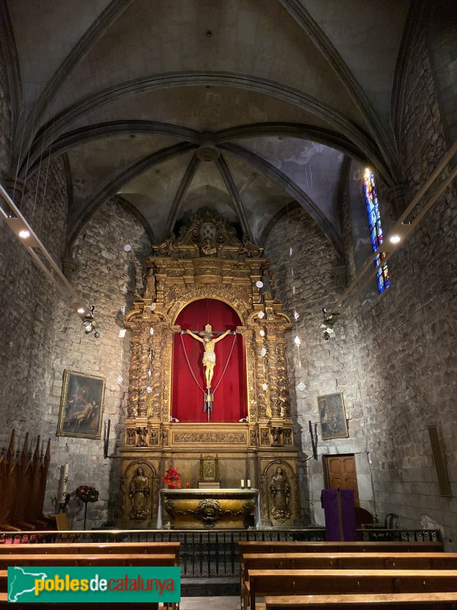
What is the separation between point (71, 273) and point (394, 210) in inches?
367

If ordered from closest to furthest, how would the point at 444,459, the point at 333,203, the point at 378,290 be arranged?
1. the point at 444,459
2. the point at 378,290
3. the point at 333,203

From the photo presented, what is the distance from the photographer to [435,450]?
839 centimetres

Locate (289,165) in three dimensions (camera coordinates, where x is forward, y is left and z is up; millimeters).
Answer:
(15258, -2079, 4738)

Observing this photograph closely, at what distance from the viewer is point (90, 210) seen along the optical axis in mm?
14234

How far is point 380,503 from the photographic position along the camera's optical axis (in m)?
11.3

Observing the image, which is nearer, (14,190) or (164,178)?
(14,190)

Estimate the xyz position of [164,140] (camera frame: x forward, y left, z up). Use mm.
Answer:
(14688, 2075, 5356)

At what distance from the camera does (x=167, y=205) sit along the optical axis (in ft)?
56.0

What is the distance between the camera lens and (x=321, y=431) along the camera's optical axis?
44.1ft

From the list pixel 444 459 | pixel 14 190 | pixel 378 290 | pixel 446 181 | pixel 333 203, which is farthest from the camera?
pixel 333 203

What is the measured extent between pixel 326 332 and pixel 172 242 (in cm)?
686

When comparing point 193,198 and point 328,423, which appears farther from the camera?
point 193,198

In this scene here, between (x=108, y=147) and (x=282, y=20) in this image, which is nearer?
(x=282, y=20)

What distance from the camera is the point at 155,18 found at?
419 inches

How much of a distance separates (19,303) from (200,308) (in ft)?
22.1

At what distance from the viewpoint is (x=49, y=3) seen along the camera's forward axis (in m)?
9.45

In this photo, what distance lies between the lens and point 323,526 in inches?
477

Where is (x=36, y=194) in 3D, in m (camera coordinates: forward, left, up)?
(11.56, 4.92, 2.83)

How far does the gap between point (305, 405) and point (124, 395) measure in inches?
226

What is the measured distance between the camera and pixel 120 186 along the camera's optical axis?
582 inches

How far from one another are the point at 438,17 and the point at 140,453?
12.7 m

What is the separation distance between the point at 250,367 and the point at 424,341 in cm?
652
